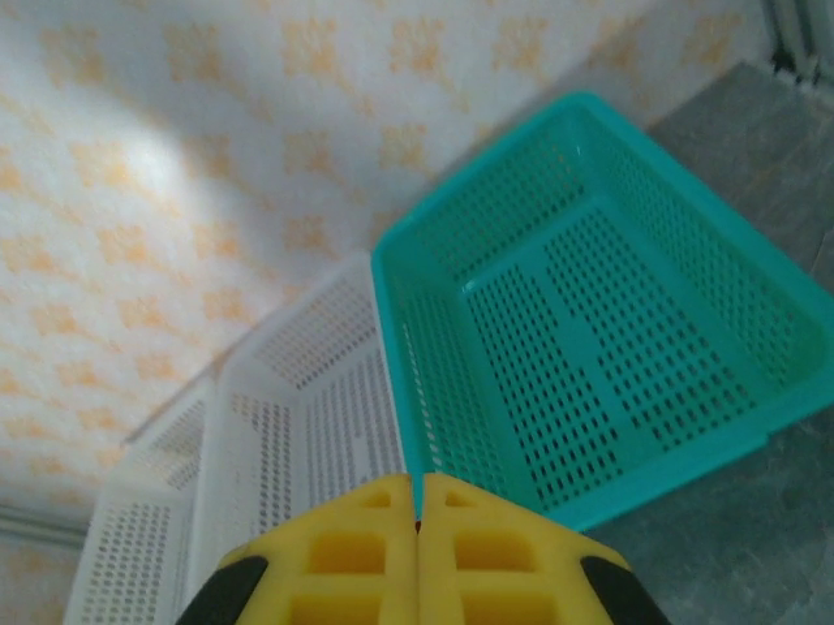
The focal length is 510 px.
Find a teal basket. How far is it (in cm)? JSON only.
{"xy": [597, 335], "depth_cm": 43.7}
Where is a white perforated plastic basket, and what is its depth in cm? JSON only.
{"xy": [302, 430], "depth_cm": 63.8}
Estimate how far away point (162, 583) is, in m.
0.656
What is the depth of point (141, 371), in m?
0.658
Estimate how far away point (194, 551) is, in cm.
47.1
